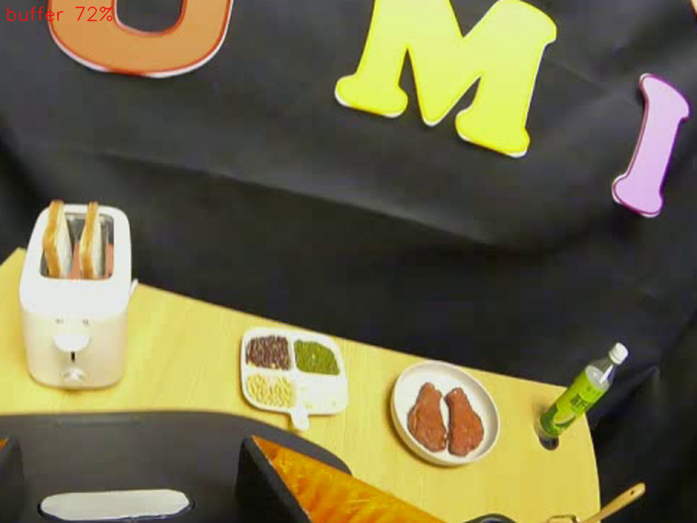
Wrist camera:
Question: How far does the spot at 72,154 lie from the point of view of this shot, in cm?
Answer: 62.5 cm

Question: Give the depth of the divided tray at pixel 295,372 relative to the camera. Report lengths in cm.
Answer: 62.9 cm

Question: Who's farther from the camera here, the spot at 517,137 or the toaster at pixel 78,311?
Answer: the spot at 517,137

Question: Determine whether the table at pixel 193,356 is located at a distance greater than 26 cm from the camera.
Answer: yep

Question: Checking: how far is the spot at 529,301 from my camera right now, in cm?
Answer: 89.7 cm

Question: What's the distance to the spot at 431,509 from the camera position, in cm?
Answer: 51.9 cm

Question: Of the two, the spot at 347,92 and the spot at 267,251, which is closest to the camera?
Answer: the spot at 347,92

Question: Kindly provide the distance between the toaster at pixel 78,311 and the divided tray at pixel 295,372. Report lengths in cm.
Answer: 33.2 cm

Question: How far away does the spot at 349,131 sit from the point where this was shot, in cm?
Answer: 69.5 cm

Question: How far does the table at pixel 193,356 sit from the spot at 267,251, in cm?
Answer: 26.8 cm

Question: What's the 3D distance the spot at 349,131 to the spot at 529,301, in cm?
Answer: 52.4 cm

